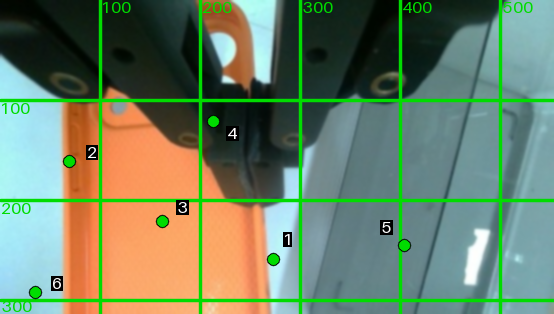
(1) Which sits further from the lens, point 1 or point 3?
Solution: point 1
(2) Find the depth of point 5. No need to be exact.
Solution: 23 cm
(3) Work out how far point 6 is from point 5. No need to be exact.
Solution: 26 cm
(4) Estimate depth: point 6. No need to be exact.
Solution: 18 cm
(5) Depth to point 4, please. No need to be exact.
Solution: 7 cm
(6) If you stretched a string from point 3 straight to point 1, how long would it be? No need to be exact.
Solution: 12 cm
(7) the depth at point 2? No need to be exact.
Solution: 10 cm
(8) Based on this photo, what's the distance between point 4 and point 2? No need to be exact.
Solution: 7 cm
